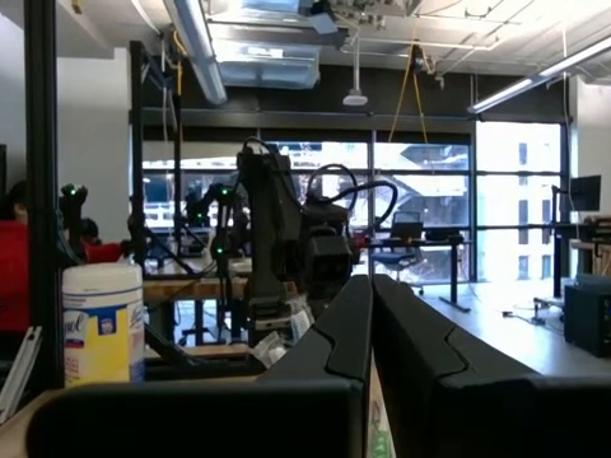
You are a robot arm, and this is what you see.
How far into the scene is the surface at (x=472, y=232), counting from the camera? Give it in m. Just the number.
4.99
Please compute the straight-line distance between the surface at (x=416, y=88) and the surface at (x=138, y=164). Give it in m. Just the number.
3.71
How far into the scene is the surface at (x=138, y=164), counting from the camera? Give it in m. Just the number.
2.24
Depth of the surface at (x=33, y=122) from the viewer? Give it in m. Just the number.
0.70
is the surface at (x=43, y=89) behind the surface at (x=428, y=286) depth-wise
no
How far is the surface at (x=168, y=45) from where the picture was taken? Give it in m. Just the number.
3.92
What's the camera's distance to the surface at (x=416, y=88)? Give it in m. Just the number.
4.89
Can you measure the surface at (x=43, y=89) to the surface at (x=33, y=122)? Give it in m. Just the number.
0.06
